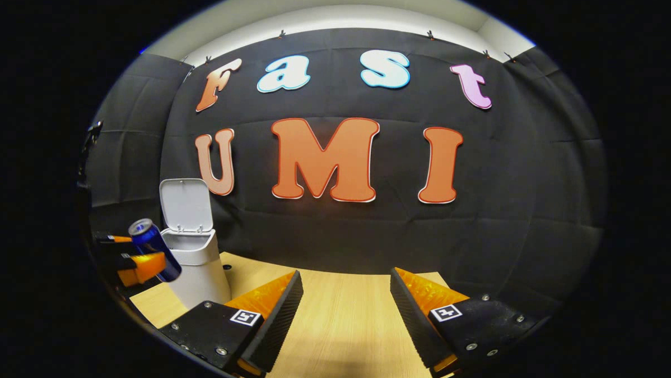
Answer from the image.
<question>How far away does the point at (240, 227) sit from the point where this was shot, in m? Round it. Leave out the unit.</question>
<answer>0.69</answer>
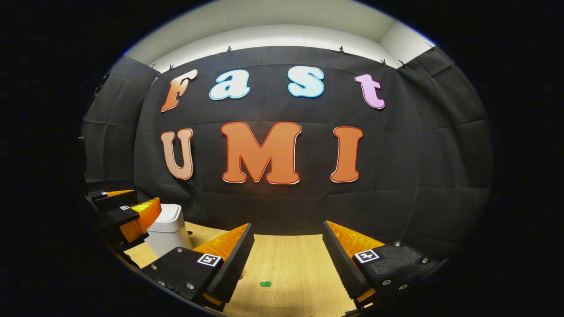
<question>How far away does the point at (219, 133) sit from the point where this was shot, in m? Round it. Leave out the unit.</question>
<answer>0.60</answer>
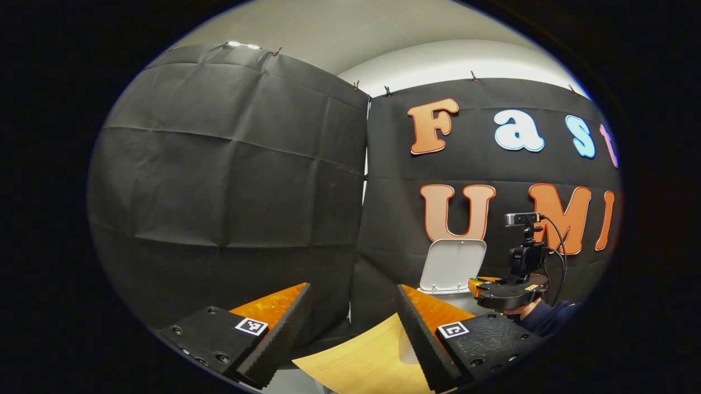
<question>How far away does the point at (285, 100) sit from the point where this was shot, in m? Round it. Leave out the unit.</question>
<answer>0.63</answer>
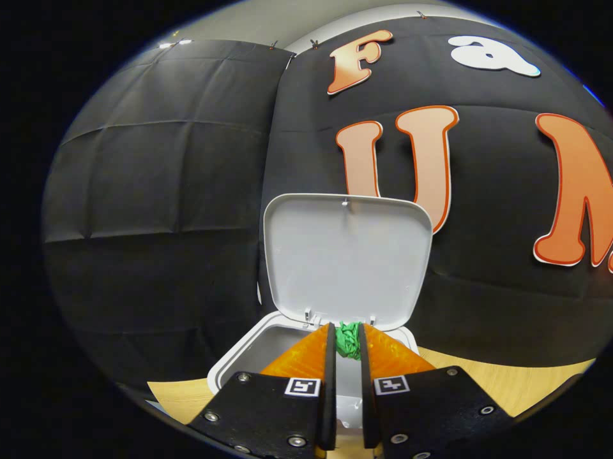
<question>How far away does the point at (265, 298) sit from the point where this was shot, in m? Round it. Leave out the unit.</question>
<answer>0.71</answer>
